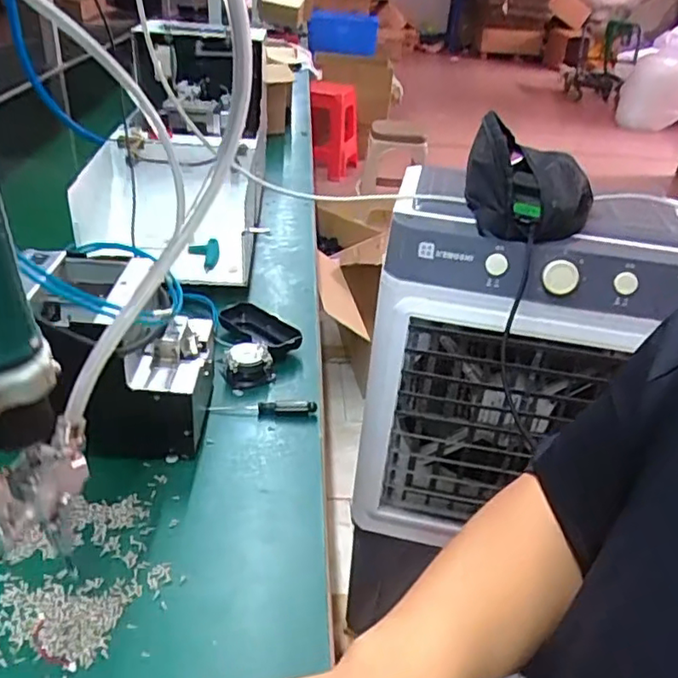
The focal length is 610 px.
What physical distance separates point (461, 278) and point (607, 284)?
0.541 ft

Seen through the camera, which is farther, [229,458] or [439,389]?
[439,389]

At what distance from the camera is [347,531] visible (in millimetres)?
1387

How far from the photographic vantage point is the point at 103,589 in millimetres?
448

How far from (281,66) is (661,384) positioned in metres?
1.386

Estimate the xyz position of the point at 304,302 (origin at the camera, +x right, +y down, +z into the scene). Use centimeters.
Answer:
(-4.7, -5.0, 83.3)

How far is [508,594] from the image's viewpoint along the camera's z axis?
36.3cm

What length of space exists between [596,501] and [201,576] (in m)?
0.294

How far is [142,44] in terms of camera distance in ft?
2.337

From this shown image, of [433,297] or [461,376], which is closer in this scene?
[433,297]

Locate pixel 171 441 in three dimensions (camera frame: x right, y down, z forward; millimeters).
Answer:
(-154, 94, 557)

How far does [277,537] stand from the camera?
0.508m

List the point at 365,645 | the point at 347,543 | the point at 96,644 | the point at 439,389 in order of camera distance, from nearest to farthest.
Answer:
the point at 365,645, the point at 96,644, the point at 439,389, the point at 347,543

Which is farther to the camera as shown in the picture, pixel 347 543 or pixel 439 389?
pixel 347 543

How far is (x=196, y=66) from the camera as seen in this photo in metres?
0.995

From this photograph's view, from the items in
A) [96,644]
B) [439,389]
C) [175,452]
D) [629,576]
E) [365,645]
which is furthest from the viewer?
[439,389]

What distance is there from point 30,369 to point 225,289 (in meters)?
0.561

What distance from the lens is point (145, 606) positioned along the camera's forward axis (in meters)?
0.441

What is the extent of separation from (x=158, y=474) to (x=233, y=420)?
0.098 metres

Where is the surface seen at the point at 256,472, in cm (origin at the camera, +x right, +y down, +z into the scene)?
(-7.6, 12.4, 56.3)

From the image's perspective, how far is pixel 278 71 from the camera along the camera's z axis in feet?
4.741

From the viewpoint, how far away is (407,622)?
35.8 centimetres

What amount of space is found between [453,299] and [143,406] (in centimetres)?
39.2
